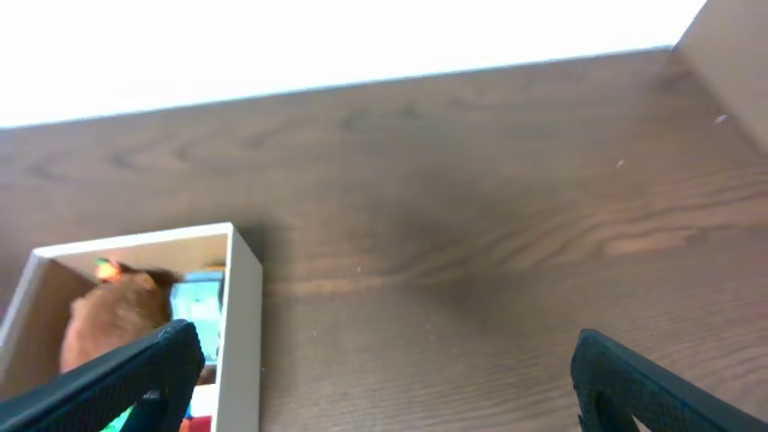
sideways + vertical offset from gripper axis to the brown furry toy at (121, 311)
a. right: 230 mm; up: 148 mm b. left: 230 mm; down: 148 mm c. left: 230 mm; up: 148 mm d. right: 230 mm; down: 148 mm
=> b. left: 230 mm; down: 148 mm
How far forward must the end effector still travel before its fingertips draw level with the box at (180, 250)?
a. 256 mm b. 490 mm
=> a. 256 mm
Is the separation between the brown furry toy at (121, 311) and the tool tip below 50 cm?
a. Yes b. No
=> a. Yes
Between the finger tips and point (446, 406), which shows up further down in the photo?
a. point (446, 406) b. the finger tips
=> a. point (446, 406)
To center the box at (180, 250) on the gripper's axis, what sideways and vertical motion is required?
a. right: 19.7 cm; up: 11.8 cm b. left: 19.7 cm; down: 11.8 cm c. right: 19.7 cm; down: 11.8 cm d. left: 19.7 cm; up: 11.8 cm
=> b. left: 19.7 cm; down: 11.8 cm
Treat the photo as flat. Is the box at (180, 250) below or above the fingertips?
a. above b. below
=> a. above
